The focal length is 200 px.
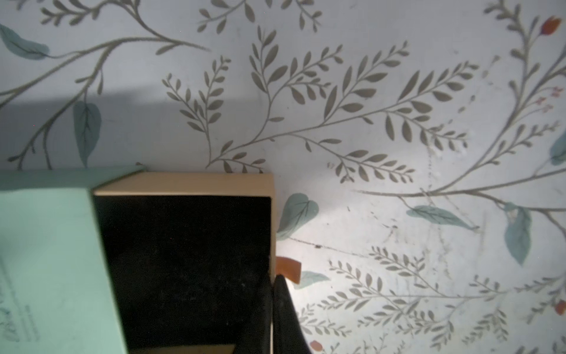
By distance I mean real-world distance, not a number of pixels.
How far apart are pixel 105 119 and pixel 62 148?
0.029 metres

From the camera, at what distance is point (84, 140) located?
0.333 ft

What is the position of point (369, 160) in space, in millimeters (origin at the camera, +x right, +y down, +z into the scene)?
(49, -6, 103)

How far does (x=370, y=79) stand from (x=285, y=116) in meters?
0.044

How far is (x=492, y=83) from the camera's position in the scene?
9.5 cm

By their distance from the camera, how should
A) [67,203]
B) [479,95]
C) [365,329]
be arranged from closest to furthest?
[67,203] < [479,95] < [365,329]

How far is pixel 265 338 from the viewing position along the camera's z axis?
62 mm

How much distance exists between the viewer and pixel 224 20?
0.090 meters

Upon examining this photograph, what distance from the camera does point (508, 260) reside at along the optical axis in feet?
0.377

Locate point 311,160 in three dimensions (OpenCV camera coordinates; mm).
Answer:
(19, -6, 103)

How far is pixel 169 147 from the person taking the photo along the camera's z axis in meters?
0.102

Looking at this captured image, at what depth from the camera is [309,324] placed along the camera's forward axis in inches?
2.57

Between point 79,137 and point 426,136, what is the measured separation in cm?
17.7

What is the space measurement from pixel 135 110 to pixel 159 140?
0.056 ft

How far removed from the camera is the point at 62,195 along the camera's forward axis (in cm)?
7.2

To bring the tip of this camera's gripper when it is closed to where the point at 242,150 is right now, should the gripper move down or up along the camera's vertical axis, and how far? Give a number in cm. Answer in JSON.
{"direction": "up", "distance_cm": 6.2}

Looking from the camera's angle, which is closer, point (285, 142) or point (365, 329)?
point (285, 142)

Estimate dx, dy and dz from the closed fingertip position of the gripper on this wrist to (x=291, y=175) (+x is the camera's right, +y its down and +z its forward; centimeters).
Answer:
(0.9, -5.0, 1.0)

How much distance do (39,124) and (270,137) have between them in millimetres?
117

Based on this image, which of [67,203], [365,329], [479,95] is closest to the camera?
[67,203]

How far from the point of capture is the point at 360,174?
10.4 cm

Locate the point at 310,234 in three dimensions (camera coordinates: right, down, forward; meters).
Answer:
(0.020, 0.032, 0.112)

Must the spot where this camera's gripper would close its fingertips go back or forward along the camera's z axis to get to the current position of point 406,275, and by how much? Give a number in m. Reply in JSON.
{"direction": "forward", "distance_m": 0.022}

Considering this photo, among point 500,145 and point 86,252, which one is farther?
point 500,145

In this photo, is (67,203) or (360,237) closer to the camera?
(67,203)

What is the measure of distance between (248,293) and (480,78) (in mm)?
149

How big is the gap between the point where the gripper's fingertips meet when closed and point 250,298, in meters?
0.016
